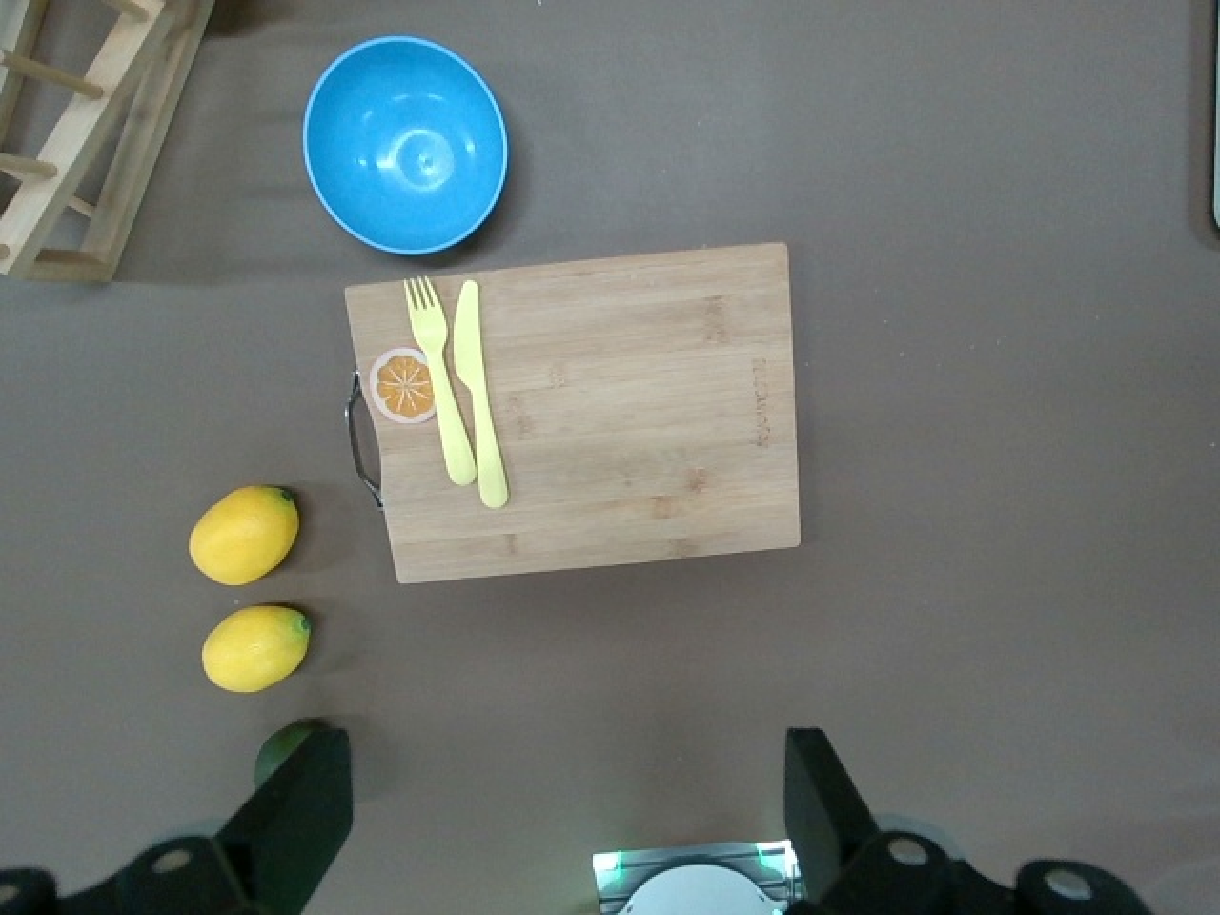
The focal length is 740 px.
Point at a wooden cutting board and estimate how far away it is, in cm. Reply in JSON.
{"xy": [641, 370], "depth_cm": 56.1}
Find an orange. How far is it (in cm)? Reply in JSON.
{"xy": [405, 399], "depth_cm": 56.0}
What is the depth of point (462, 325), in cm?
54.8
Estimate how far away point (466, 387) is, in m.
0.559
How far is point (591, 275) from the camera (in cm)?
54.4
